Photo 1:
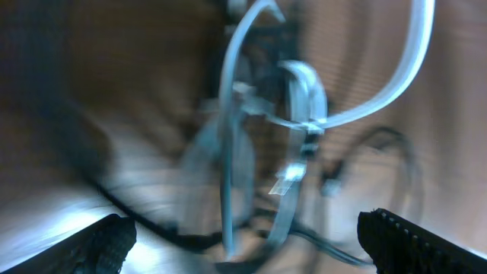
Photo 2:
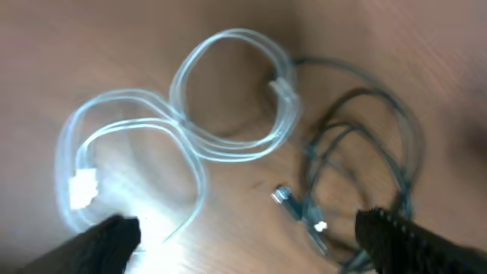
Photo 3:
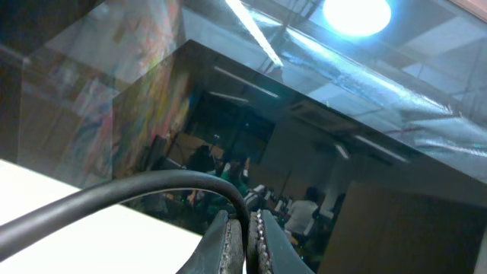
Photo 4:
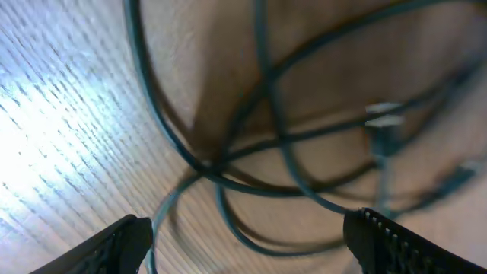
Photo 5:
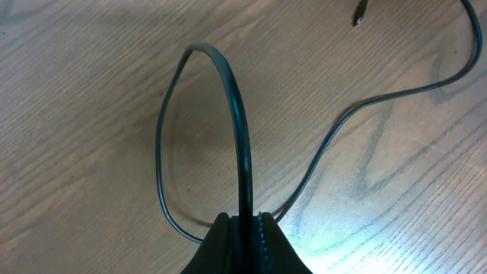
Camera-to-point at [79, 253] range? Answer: about 0.278 meters
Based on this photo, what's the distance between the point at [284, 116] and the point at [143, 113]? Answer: about 0.167 meters
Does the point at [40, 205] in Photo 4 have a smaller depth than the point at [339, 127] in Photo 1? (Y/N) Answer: Y
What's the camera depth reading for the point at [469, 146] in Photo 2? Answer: about 0.319 meters
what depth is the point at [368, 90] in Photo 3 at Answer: about 0.660 meters
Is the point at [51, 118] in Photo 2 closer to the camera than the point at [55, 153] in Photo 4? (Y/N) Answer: N
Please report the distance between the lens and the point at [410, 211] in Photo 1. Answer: about 0.355 meters
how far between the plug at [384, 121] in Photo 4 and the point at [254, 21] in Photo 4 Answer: about 0.098 meters
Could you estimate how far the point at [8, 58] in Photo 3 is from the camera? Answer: about 0.538 meters
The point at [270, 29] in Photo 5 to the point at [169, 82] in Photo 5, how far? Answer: about 0.140 meters
